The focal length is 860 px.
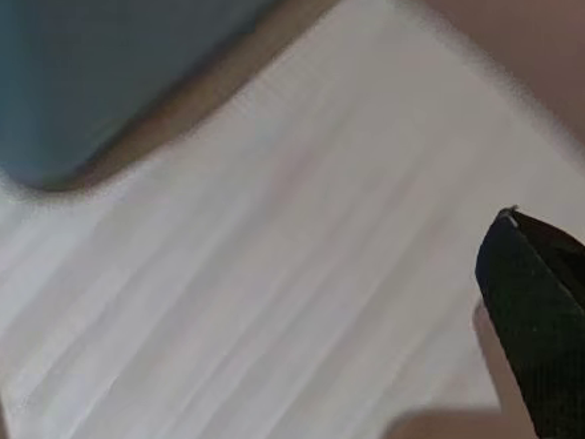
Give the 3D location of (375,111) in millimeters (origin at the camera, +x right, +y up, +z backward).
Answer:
(16, 23, -192)

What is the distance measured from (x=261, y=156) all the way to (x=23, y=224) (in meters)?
0.052

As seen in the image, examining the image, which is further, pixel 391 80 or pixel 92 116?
pixel 391 80

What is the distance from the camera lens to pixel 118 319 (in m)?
0.162

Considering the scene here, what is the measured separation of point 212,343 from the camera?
162 mm

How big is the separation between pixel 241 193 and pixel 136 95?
0.030 metres

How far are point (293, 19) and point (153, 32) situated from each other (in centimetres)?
5.0

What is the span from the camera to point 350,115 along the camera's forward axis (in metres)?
0.191

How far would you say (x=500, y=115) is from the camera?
19.4cm

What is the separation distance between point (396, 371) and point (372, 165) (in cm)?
4.4

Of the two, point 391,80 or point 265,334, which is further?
point 391,80

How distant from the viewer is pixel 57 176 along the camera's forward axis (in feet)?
0.545

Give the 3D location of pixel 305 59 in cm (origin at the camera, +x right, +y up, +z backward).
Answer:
(0.2, 3.5, -19.7)

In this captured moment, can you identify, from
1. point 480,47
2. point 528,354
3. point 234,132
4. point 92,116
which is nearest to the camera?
point 528,354

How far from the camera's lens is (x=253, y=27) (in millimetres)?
199

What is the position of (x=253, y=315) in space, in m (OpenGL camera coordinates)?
(-0.008, -0.018, -0.166)

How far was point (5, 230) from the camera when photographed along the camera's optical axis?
168mm

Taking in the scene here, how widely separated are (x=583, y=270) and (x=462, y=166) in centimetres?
7.9

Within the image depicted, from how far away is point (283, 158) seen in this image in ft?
0.602

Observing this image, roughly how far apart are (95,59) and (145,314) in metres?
0.049

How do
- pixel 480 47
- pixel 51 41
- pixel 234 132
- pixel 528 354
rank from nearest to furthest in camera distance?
pixel 528 354, pixel 51 41, pixel 234 132, pixel 480 47

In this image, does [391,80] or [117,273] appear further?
[391,80]

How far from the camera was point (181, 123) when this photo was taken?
185 millimetres
